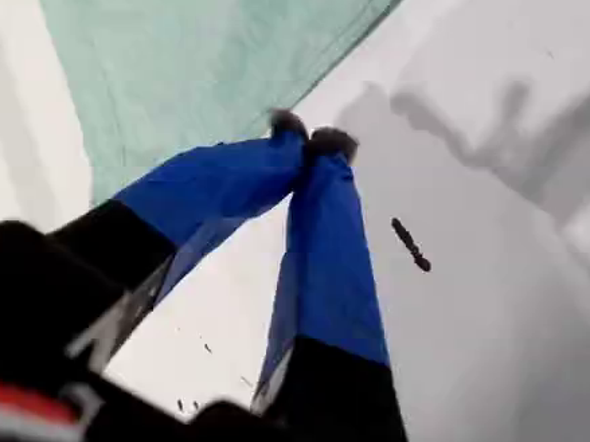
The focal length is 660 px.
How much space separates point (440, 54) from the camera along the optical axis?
0.172 metres

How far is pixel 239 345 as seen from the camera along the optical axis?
0.240m

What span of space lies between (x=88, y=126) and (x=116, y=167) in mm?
23

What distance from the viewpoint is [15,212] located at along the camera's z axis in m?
0.319

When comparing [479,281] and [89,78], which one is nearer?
[479,281]

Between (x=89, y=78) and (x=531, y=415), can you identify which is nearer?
(x=531, y=415)

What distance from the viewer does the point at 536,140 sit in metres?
0.161

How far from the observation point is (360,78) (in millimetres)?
189

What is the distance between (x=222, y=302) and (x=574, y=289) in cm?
12.5

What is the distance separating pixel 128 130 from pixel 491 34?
0.140 m

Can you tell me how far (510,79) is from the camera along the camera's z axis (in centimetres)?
16.2

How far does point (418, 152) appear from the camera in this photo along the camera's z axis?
7.13 inches

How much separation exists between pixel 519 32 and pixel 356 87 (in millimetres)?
48

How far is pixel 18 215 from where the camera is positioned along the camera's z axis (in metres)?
0.318

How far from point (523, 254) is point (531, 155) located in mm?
25

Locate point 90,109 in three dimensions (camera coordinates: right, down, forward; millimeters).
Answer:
(-81, -44, 262)

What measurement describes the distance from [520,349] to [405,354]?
3.5 cm

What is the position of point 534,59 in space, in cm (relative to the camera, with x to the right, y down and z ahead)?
(5.7, -3.9, 15.8)

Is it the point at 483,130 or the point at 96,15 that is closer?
the point at 483,130

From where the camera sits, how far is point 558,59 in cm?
15.5

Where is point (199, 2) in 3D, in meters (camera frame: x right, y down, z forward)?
(-0.031, -0.071, 0.213)
